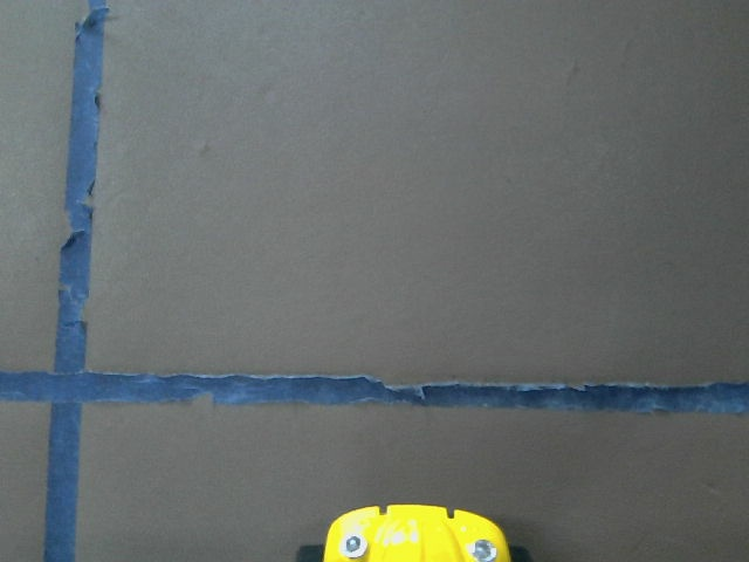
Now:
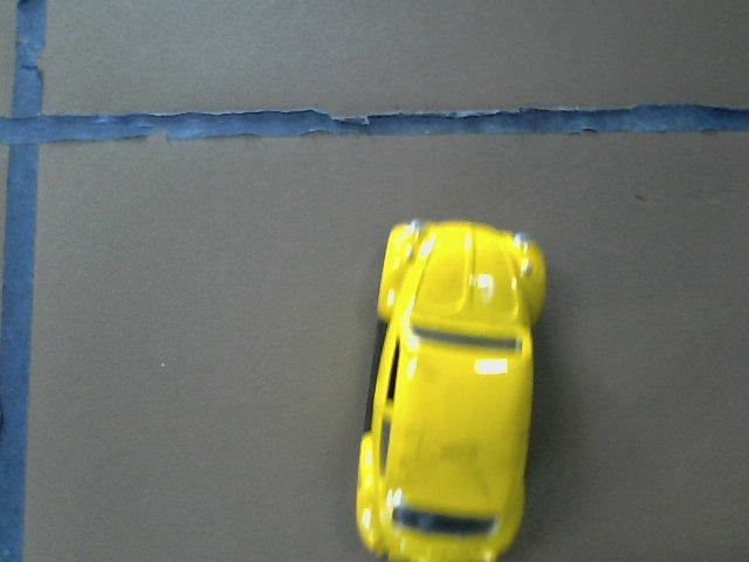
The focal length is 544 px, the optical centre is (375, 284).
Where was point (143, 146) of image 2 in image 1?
[188, 410]
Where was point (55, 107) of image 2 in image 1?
[99, 363]
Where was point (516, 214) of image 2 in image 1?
[578, 501]
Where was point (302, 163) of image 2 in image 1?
[353, 435]
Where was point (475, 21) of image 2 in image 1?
[540, 282]
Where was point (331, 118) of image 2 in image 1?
[385, 387]
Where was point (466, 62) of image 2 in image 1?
[529, 328]
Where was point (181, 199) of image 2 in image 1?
[227, 470]
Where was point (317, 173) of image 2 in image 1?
[368, 447]
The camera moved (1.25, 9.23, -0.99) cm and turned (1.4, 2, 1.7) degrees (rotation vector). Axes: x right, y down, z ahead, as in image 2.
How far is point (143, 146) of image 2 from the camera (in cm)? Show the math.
In image 1: (188, 410)
Lens distortion: small
With the camera's turn undone = (188, 410) rotated by (-1.4, -2, -1.7) degrees = (169, 432)
Disparity in y = 432 − 146 = 286 px
Pixels from centre = 432 − 284 = 148 px
Depth = (focal length × move down − pixels from centre × move ahead) ÷ disparity = (544 × 9.23 − 148 × (-0.99)) ÷ 286 = (5021.12 − (-146.52)) ÷ 286 = 5167.64 ÷ 286 = 18.1 cm
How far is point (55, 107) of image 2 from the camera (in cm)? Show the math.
In image 1: (99, 363)
Lens distortion: small
With the camera's turn undone = (99, 363) rotated by (-1.4, -2, -1.7) degrees = (76, 387)
Disparity in y = 387 − 107 = 280 px
Pixels from centre = 387 − 284 = 103 px
Depth = (focal length × move down − pixels from centre × move ahead) ÷ disparity = (544 × 9.23 − 103 × (-0.99)) ÷ 280 = (5021.12 − (-101.97)) ÷ 280 = 5123.09 ÷ 280 = 18.3 cm
